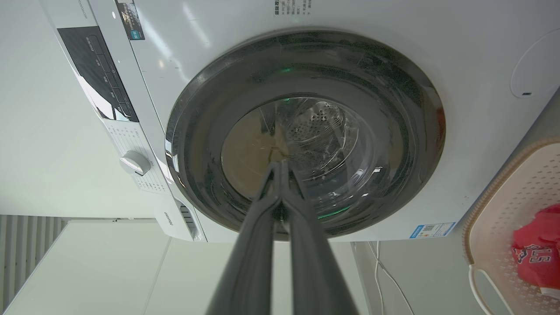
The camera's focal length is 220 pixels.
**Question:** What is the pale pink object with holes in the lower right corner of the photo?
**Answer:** It is a plastic basket.

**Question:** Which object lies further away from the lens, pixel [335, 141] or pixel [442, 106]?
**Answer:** pixel [335, 141]

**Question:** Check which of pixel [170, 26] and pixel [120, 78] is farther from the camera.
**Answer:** pixel [120, 78]

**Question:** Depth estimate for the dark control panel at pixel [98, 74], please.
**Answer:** 34.5 cm

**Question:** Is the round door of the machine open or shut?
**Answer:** The round door is shut.

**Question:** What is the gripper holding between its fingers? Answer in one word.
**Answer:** Nothing

